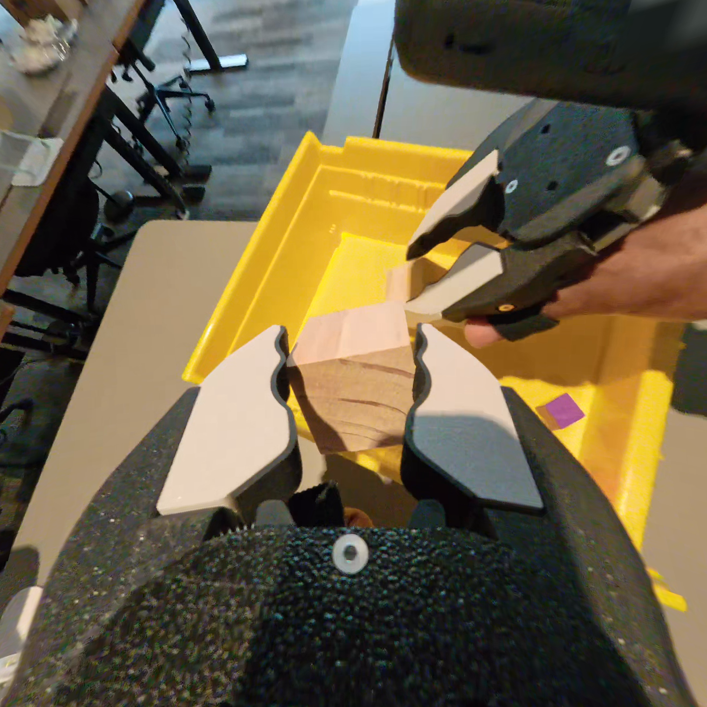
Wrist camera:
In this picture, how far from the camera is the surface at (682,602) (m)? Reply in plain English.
Along the camera's viewing axis, the surface at (682,602) is 0.122 m out.
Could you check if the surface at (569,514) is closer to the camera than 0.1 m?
Yes
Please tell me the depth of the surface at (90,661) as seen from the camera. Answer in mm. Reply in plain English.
The camera is separated from the surface at (90,661) by 39 mm.
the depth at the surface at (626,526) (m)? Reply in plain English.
Looking through the camera, the surface at (626,526) is about 0.173 m away.
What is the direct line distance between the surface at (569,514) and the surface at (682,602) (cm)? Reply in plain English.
The direct distance between the surface at (569,514) and the surface at (682,602) works out to 13.0 cm.
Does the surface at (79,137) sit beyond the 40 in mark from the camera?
Yes
